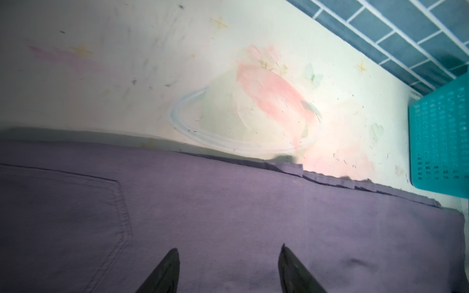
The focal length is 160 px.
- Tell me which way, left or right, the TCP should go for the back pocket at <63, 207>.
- left
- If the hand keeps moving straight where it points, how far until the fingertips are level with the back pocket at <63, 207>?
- 7.1 centimetres
